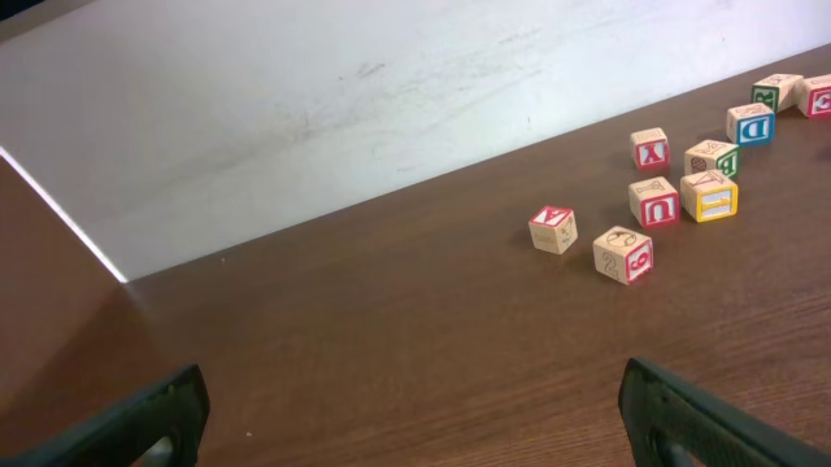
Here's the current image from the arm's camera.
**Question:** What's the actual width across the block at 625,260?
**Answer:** It measures about 4.8 centimetres.

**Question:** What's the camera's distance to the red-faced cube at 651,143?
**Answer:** Roughly 43.7 centimetres from the viewpoint.

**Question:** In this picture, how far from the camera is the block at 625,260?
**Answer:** Its depth is about 31.3 centimetres.

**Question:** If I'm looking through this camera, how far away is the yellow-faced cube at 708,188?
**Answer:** Roughly 34.2 centimetres.

